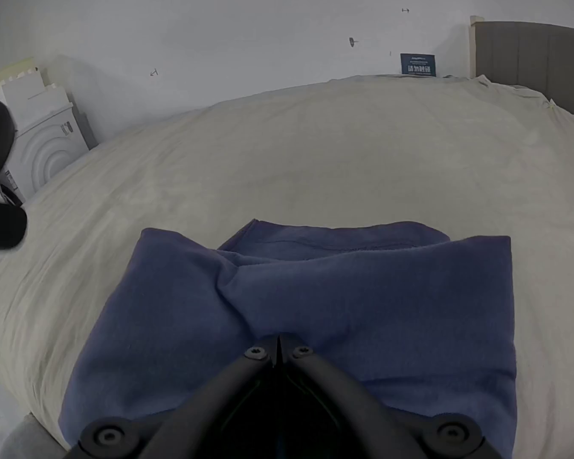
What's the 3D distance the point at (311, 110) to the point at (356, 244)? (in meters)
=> Approximately 0.401 m.
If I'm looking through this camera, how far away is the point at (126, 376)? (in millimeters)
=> Approximately 104 mm.
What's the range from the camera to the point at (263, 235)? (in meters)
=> Approximately 0.187 m.
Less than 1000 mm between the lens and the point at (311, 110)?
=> Yes.
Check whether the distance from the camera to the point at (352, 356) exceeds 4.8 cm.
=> Yes.
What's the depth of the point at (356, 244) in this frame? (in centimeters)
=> Approximately 16.4 cm.
